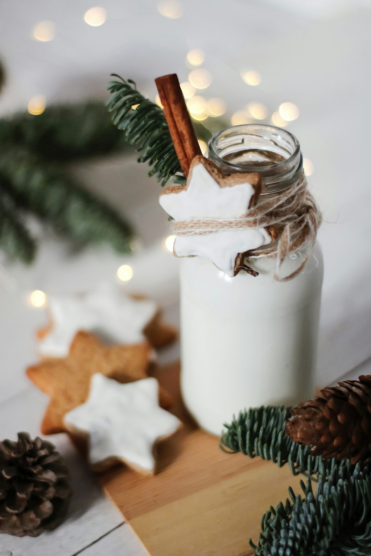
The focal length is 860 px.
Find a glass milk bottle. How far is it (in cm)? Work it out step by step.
Position in the image: (246, 307)
Edge pixels: (217, 433), (266, 126)
Span in pixels = √((266 - 217)² + (433 - 126)²) = 311 px
Real span ≈ 13.1 cm
Distance = focal length · real span / span in pixels = 860 · 13.1 / 311 = 36.2 cm
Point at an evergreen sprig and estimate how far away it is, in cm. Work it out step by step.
Position in the image: (271, 441)
Edge pixels: (232, 422), (331, 470)
Span in pixels = √((331 - 232)² + (470 - 422)²) = 110 px
Real span ≈ 4.6 cm
Distance = focal length · real span / span in pixels = 860 · 4.6 / 110 = 36.0 cm
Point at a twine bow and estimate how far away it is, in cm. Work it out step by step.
Position in the image: (275, 217)
Edge pixels: (174, 231), (321, 220)
Span in pixels = √((321 - 174)² + (231 - 220)²) = 147 px
Real span ≈ 5.7 cm
Distance = focal length · real span / span in pixels = 860 · 5.7 / 147 = 33.3 cm
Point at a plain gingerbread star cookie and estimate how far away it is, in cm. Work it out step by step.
Position in the image: (81, 373)
Edge pixels: (47, 393), (146, 342)
Span in pixels = √((146 - 47)² + (393 - 342)²) = 111 px
Real span ≈ 5.5 cm
Distance = focal length · real span / span in pixels = 860 · 5.5 / 111 = 42.6 cm
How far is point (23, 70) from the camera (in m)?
0.54
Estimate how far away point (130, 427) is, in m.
0.39
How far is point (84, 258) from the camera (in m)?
0.52
